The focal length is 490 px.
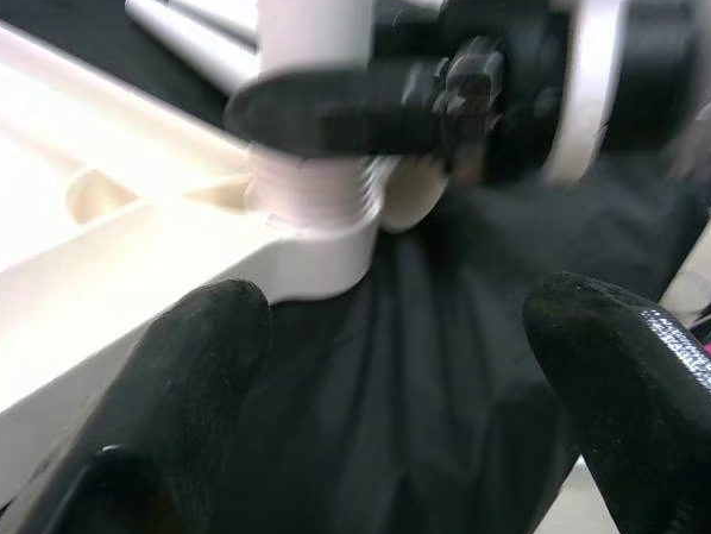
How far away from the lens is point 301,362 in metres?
0.170

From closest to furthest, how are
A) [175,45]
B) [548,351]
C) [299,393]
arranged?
[548,351] < [299,393] < [175,45]

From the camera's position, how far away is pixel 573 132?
0.118 metres

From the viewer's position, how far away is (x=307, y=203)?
178 mm

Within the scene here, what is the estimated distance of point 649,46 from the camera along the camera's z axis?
0.114 m

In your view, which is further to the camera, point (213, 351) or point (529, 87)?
point (529, 87)

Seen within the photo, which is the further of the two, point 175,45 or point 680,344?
point 175,45

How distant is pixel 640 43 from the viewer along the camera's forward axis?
114 millimetres

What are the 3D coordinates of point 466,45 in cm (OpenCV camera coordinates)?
(3.0, -5.9, 12.8)

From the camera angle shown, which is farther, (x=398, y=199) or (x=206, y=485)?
(x=398, y=199)

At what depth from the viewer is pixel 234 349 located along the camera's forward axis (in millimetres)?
79

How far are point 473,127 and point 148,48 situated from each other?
1.056 ft

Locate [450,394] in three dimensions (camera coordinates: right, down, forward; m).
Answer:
(0.033, 0.044, 0.167)

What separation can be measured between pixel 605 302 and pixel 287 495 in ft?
0.335

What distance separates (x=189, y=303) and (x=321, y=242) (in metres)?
0.105

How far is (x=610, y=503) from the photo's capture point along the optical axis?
0.071 meters

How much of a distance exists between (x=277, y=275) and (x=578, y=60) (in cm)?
12.2

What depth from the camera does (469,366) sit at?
17.6 cm

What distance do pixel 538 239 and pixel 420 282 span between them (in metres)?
0.076

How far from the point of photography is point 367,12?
5.55 inches

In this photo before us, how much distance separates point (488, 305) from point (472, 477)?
7.3 cm

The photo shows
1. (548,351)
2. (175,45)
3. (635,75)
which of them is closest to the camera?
(548,351)

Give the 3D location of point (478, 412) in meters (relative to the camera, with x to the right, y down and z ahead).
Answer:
(0.042, 0.050, 0.165)
